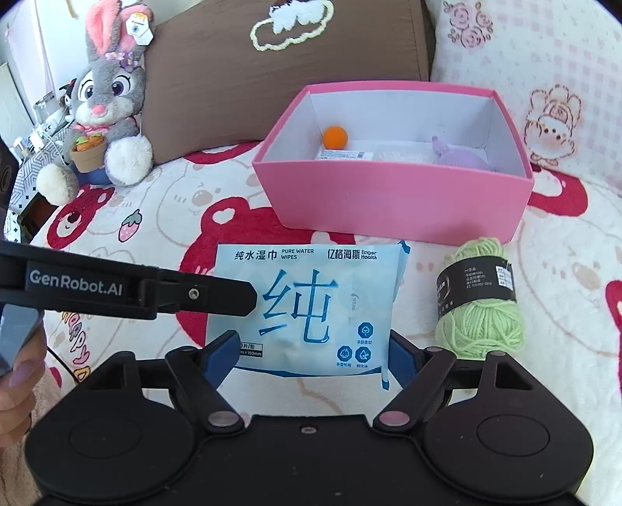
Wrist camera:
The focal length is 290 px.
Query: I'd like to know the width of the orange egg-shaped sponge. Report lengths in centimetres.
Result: 4.0 cm
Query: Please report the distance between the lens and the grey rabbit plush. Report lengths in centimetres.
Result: 43.4 cm
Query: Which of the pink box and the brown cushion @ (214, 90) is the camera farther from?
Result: the brown cushion
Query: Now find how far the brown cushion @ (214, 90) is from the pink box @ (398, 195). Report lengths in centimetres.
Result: 41.0 cm
